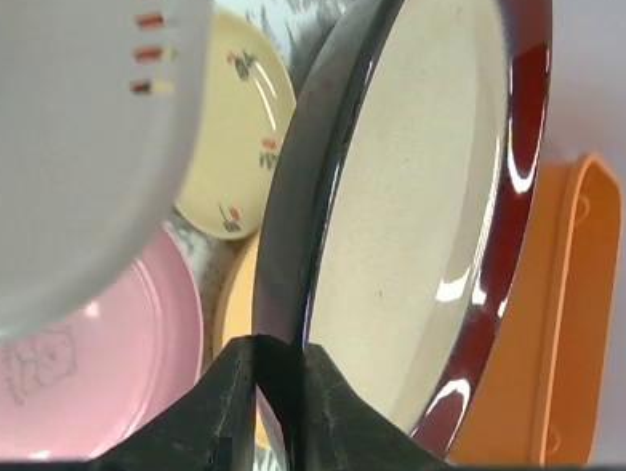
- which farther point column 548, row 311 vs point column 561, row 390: point column 561, row 390
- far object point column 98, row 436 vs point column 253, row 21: point column 253, row 21
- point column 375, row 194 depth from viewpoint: 18.9 centimeters
